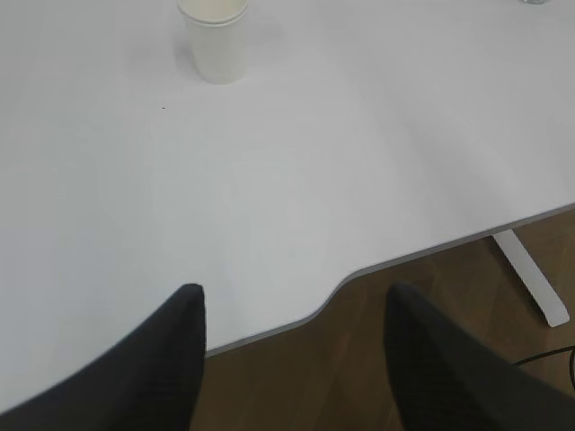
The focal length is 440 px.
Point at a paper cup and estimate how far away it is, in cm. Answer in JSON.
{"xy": [216, 40], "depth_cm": 43.4}
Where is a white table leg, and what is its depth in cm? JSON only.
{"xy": [532, 287], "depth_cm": 109.4}
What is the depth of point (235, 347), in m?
0.342
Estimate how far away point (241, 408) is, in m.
0.926
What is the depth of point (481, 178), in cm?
42.2
